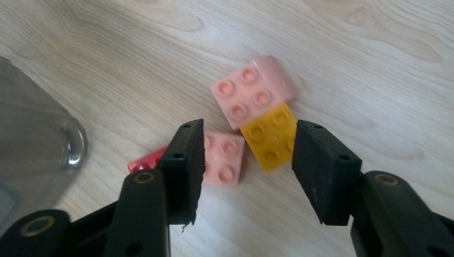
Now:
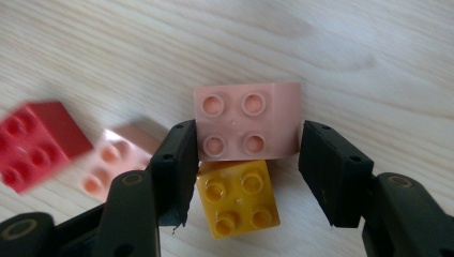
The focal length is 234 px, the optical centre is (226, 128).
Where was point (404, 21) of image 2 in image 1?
[447, 130]
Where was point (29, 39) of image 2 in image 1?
[171, 101]
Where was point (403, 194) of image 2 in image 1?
on the gripper
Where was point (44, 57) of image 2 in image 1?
[178, 114]
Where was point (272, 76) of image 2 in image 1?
hidden
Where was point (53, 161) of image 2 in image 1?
hidden
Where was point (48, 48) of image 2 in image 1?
[182, 109]
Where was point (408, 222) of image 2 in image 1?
on the gripper
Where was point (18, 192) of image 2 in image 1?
hidden
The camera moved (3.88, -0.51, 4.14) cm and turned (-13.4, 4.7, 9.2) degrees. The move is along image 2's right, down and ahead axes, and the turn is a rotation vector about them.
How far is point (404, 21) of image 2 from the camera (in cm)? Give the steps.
In image 1: (447, 130)
Lens distortion: small
With the camera's turn undone = (447, 130) rotated by (13.4, -4.7, -9.2) degrees = (415, 43)
Parallax in y = 43 - 21 = 22 px
Pixels from centre = 43 - 128 = -85 px
Depth = (focal length · move down - pixels from centre · move ahead) / parallax = (234 · (-0.51) - (-85) · 4.14) / 22 = (-119.34 - (-351.9)) / 22 = 232.56 / 22 = 10.6 cm
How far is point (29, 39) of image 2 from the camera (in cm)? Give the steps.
In image 1: (171, 101)
Lens distortion: small
With the camera's turn undone = (171, 101) rotated by (13.4, -4.7, -9.2) degrees = (138, 54)
Parallax in x = 138 - 29 = 109 px
Pixels from centre = 138 - 226 = -88 px
Depth = (focal length · move right - pixels from centre · move ahead) / parallax = (234 · 3.88 - (-88) · 4.14) / 109 = (907.92 - (-364.32)) / 109 = 1272.24 / 109 = 11.7 cm
